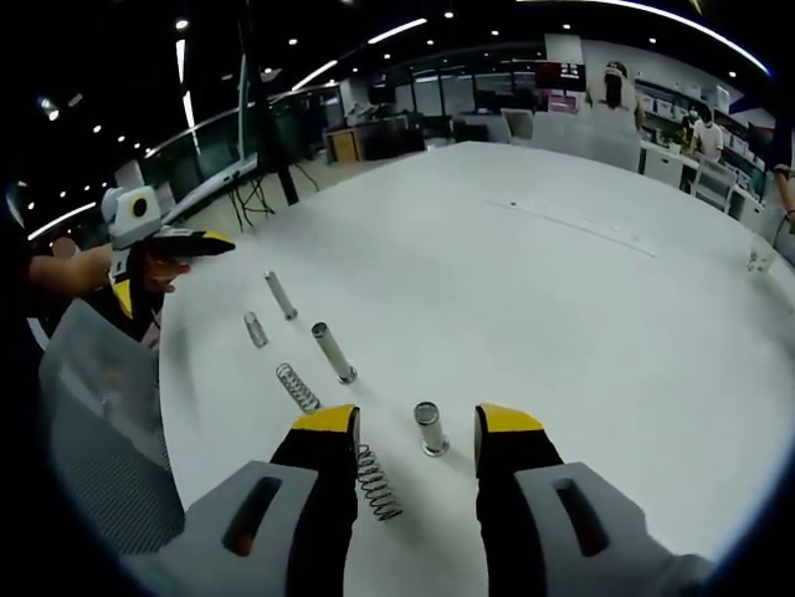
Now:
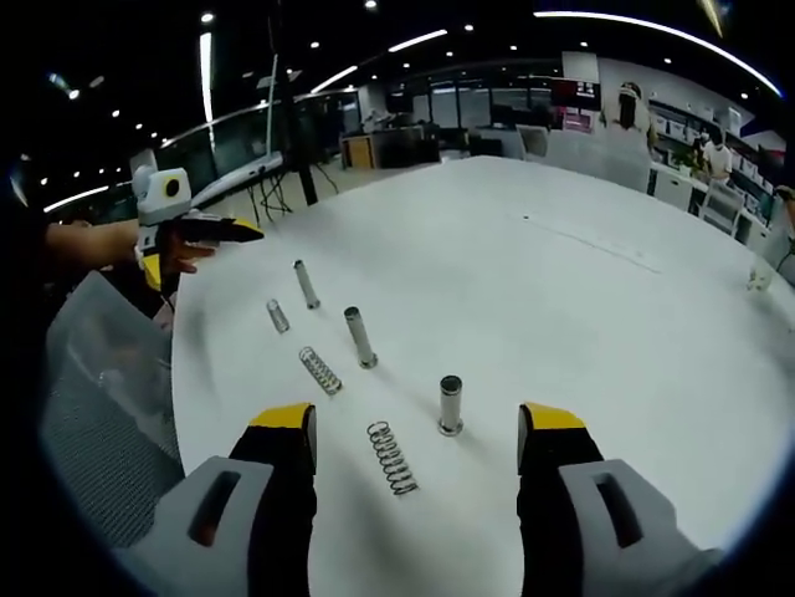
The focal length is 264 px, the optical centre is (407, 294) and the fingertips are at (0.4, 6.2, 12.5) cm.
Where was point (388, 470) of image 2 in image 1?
[371, 495]
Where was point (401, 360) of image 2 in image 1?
[379, 373]
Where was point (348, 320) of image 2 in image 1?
[317, 337]
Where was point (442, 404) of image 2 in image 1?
[422, 430]
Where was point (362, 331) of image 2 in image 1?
[334, 346]
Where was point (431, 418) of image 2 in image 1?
[414, 438]
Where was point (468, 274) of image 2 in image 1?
[452, 271]
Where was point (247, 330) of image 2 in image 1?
[227, 345]
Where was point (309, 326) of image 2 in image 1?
[287, 339]
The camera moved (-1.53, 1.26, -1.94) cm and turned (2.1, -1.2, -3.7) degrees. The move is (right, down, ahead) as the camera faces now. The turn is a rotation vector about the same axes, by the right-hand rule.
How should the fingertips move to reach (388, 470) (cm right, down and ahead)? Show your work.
Match in image 1: (371, 495)
Lens distortion: too large to triangulate
Estimated depth ~ 14.2 cm
Right of the camera ~ -1.3 cm
Down from the camera ~ 11.3 cm
From the fingertips = (right, down, depth) - fingertips = (-1.3, 11.3, 14.2) - (0.4, 6.2, 12.5) = (-1.7, 5.1, 1.7) cm
Between the fingers? no
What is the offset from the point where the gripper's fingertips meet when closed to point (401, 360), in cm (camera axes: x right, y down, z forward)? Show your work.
Match in image 1: (379, 373)
Lens distortion: small
With the camera's turn undone = (379, 373) rotated by (-2.1, 1.2, 3.7) degrees = (379, 382)
Disparity in x = 379 - 401 = -22 px
Pixels from centre = 379 - 407 = -28 px
Depth = (focal length * move right - pixels from centre * move ahead) / disparity = (264 * (-1.53) - (-28) * (-1.94)) / (-22) = (-403.92 - 54.32) / (-22) = -458.24 / (-22) = 20.8 cm
Right of the camera = (x - centre x) * depth / focal length = (401 - 407) * 20.8 / 264 = -0.5 cm
Down from the camera = (y - centre y) * depth / focal length = (360 - 294) * 20.8 / 264 = 5.2 cm
From the fingertips = (right, down, depth) - fingertips = (-0.5, 5.2, 20.8) - (0.4, 6.2, 12.5) = (-0.9, -1.0, 8.3) cm
Between the fingers? no
